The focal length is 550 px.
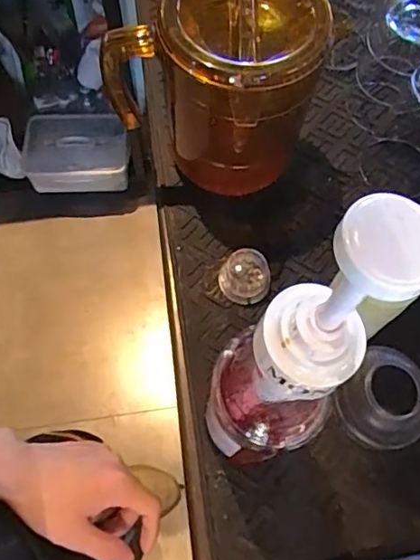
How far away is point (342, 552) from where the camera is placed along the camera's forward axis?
490 millimetres

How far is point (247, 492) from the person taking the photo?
51.3 cm

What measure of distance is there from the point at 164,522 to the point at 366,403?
887 millimetres

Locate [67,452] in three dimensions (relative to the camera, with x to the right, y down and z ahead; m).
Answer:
(-0.117, 0.139, 0.482)

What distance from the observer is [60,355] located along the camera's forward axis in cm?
138.7

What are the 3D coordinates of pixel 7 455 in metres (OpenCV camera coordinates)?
(-0.157, 0.133, 0.454)

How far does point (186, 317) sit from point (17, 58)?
1030mm

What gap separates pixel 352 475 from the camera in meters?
0.52

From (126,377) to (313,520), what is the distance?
0.91 metres

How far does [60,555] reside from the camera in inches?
18.57

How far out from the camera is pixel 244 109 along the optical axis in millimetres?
433

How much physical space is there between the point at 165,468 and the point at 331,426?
2.769 ft

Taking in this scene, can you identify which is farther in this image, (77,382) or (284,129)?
(77,382)

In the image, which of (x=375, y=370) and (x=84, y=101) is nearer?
(x=375, y=370)

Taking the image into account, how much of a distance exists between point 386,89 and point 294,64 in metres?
0.29

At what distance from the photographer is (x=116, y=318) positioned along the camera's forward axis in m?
1.42

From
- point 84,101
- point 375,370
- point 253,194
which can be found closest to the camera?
point 375,370

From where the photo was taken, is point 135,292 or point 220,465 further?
point 135,292

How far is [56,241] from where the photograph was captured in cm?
146.2

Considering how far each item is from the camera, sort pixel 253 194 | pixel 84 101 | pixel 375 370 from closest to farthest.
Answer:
pixel 375 370
pixel 253 194
pixel 84 101

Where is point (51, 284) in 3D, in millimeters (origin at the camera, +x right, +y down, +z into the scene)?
(-407, 7, 1439)

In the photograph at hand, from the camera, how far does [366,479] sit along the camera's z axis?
519 mm

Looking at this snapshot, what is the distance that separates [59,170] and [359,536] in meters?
1.12
